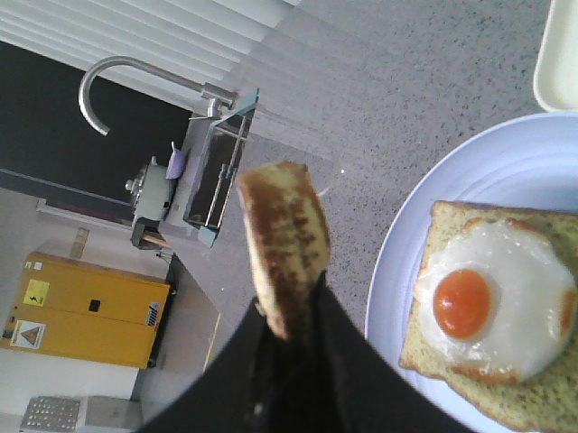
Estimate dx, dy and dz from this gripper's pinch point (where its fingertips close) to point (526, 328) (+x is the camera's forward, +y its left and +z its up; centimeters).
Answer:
(9.2, -10.9, -2.5)

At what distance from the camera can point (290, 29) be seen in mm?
913

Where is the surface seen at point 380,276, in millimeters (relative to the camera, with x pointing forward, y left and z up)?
(338, -72, -54)

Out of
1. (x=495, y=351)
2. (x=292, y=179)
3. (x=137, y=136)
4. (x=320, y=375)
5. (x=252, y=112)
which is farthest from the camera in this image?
(x=137, y=136)

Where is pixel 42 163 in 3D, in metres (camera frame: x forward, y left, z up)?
(1.843, 0.999, 0.174)

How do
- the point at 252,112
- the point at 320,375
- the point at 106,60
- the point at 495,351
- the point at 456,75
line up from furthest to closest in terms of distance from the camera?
the point at 106,60, the point at 252,112, the point at 456,75, the point at 495,351, the point at 320,375

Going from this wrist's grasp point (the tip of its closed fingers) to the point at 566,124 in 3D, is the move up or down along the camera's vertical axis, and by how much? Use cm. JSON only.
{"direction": "up", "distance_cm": 7.3}

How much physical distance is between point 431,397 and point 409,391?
0.250 m

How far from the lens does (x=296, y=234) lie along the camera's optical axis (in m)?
0.106

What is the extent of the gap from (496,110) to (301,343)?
28.1 cm

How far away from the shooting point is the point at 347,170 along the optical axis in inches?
19.72

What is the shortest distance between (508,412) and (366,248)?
0.214m

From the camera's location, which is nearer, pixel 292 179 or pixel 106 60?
pixel 292 179

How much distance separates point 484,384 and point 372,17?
1.528ft

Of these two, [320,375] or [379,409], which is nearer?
[379,409]

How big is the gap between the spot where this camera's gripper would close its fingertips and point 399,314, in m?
0.231

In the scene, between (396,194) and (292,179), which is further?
(396,194)

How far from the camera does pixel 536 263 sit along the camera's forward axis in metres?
0.216

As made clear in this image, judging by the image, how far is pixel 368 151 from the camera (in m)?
0.469

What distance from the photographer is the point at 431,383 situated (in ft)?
0.959

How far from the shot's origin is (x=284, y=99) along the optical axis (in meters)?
0.808

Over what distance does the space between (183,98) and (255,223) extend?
1.750 m

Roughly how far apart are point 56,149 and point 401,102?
1762mm

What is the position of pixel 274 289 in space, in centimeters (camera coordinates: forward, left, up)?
(9.9, 0.3, -1.8)

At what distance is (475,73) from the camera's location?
1.149 feet

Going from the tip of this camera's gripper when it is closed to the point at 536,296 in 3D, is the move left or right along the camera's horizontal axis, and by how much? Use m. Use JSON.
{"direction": "right", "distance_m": 0.114}

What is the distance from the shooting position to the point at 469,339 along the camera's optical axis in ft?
0.778
